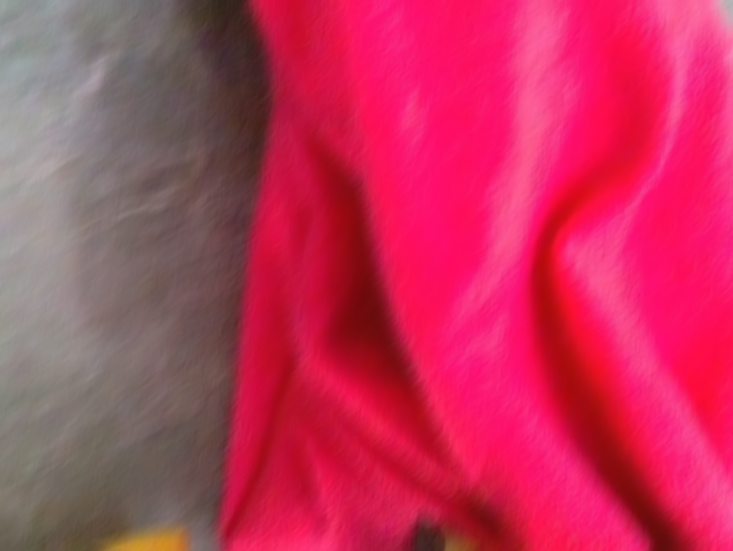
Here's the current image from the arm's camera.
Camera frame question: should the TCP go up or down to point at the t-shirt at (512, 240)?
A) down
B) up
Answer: B
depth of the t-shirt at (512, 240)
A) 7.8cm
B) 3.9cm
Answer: A
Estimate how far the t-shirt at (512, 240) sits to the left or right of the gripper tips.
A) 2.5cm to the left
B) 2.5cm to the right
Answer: B
